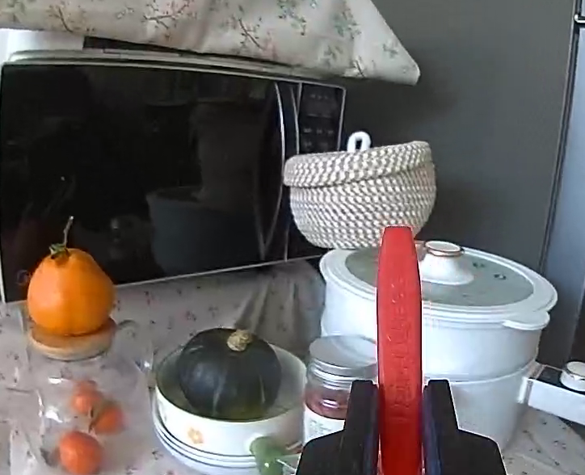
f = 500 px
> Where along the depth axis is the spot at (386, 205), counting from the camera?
Approximately 19.5 in.
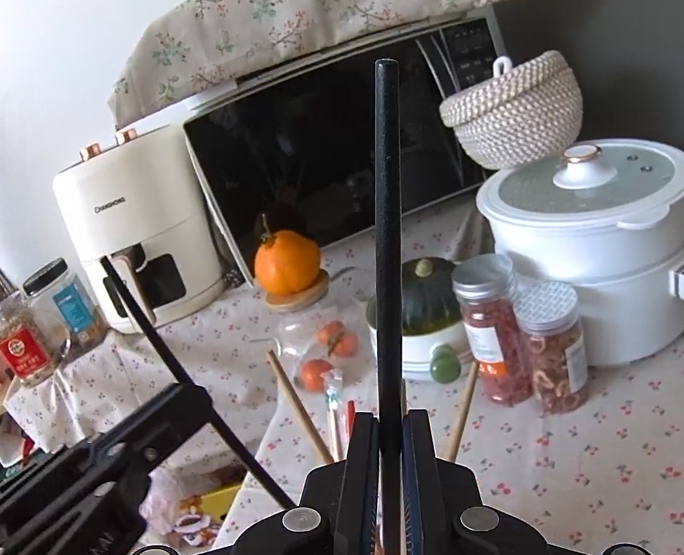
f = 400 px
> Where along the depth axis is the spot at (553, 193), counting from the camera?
Approximately 17.0 in.
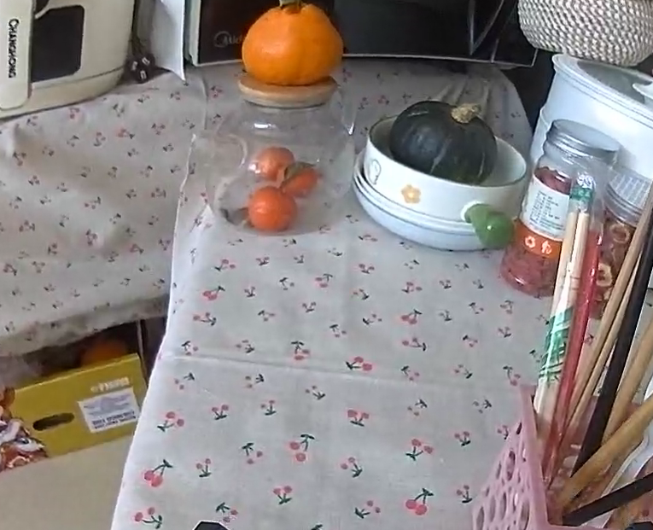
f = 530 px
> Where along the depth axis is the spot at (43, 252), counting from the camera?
Approximately 20.5 in.
